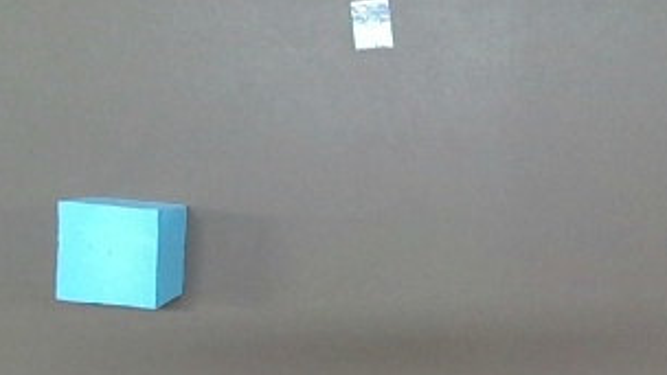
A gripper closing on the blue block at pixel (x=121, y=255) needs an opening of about 7.4 centimeters.
